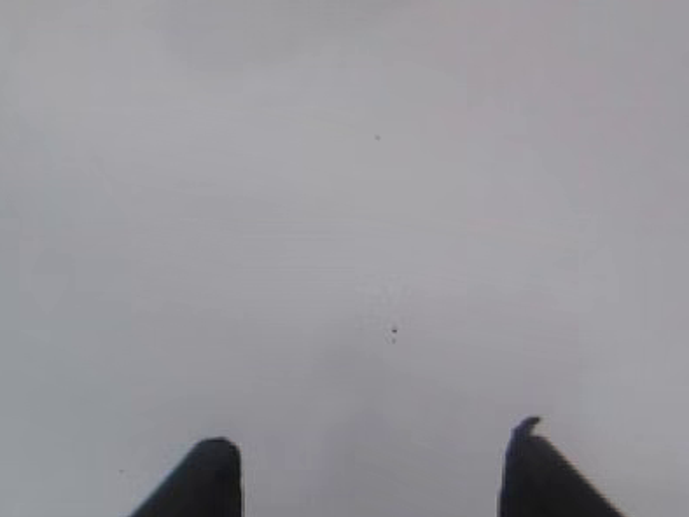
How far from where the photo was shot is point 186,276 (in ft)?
0.95

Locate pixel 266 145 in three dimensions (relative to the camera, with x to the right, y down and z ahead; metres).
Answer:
(-0.026, -0.038, 0.288)

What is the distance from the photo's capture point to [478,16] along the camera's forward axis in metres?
0.29

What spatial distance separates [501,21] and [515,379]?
12.4 centimetres

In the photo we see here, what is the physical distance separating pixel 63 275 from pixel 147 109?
6.1 centimetres

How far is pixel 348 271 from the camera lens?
0.967 ft

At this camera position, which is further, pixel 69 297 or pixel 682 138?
pixel 682 138

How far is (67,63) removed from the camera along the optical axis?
0.28 meters

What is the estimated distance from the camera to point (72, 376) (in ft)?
0.94

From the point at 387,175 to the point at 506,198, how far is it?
0.140 feet

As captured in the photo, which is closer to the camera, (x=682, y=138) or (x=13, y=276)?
(x=13, y=276)

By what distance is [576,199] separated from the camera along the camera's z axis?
0.30 metres

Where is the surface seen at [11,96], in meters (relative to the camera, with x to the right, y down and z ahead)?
(-0.106, -0.051, 0.277)

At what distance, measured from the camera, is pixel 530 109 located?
29.8 cm

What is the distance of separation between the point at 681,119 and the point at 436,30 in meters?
0.09

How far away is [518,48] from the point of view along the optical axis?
0.30 m

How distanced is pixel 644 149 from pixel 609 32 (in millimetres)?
42

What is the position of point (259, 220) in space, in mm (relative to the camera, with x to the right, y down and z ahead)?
(-29, -13, 290)

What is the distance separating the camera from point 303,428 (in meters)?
0.30

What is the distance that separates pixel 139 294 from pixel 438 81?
124 mm
